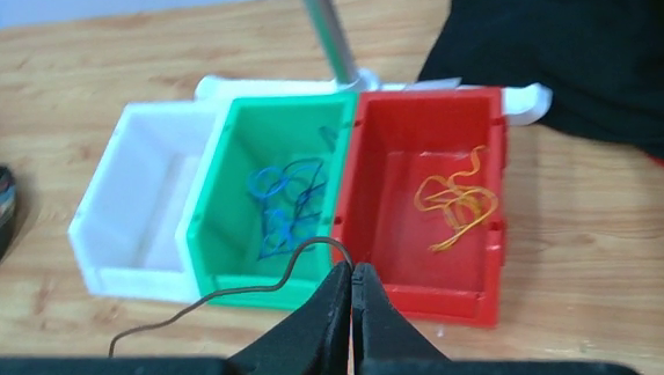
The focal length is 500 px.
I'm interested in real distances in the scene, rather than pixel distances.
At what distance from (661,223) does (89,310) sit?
51.7 centimetres

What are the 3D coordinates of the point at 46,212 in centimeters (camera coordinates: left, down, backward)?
(31.9, 2.9, -58.8)

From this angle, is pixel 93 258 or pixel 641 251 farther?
pixel 93 258

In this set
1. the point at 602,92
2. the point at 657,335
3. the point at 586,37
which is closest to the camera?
the point at 657,335

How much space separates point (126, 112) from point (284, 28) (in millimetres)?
222

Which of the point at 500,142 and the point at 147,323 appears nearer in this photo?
the point at 500,142

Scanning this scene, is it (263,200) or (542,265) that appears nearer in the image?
(542,265)

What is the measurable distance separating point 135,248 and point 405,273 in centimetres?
27.2

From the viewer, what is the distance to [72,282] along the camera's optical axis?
0.52 m

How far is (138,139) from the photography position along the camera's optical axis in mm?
513

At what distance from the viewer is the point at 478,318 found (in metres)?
0.34

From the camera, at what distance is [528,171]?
1.400ft

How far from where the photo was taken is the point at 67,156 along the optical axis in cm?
62.6

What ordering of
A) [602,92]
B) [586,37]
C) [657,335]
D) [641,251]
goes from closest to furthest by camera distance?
1. [657,335]
2. [641,251]
3. [602,92]
4. [586,37]

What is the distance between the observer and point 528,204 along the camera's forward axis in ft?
1.35

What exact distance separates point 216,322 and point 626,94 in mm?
393

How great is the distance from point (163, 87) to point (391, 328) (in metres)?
0.60

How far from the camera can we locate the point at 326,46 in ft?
1.46

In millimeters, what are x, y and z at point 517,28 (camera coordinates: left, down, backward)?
(-170, -146, -449)

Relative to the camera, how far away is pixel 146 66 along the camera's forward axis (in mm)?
671

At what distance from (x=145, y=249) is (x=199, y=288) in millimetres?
120

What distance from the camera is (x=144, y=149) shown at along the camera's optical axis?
52.0 centimetres

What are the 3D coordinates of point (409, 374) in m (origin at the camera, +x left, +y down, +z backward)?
(-0.005, 0.013, -0.033)
